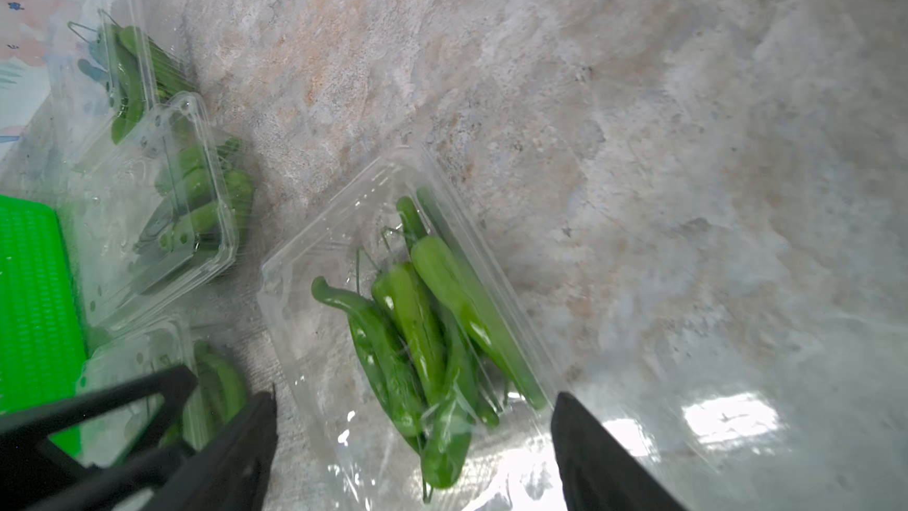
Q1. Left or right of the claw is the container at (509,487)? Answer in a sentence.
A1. Relative to the gripper, the container at (509,487) is on the right.

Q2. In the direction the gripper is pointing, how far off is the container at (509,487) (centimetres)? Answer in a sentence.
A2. Along the gripper's pointing direction, the container at (509,487) lies ahead of the fingertips by 5.5cm.

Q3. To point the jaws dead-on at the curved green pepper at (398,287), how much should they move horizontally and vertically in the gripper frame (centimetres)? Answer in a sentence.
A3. The alignment correction needed for the curved green pepper at (398,287) in the end effector's frame is 1.5cm to the left and 4.4cm down.

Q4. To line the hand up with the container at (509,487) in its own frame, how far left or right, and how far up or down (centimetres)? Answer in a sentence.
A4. The alignment correction needed for the container at (509,487) in the gripper's frame is 5.2cm to the right and 14.1cm down.

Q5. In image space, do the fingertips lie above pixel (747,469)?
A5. Yes.

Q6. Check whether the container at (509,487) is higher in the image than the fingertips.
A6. No.

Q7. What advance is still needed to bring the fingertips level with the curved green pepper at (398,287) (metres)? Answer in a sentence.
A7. Only counting the approach direction, the curved green pepper at (398,287) is forward of the fingertip plane by 0.106m.

